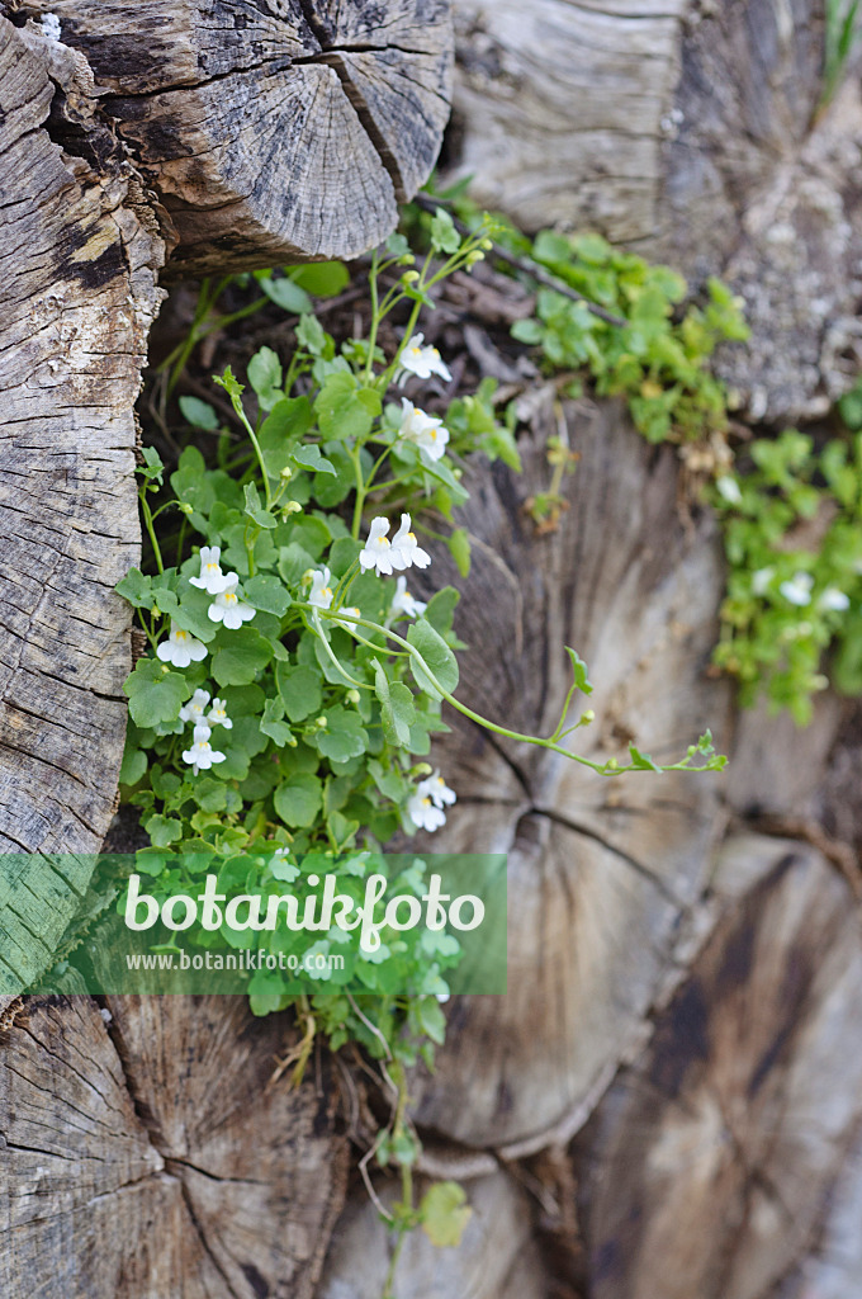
Which is closer: the cluster of green leaves at (642, 339), the green stem at (151, 529)?
The green stem
I want to know how far the green stem at (151, 529) is from the surface at (516, 396).
Around 16.0 cm
How far into the scene is the green leaf at (432, 659), counting from the camera?
Around 30.5 cm
How far is the surface at (516, 396) from me, looking through this camera?
Around 41.7 cm
Depth estimate for the surface at (207, 42), please.
Around 29.3 cm
How far into the scene is the surface at (600, 978), counting from the camera?
Around 46.5 cm
Report the point-to-point distance between the cluster of green leaves at (642, 339) and the green leaf at (432, 659).
Around 18.7 cm
Depth estimate for the surface at (353, 423), please.
Around 32.6 cm
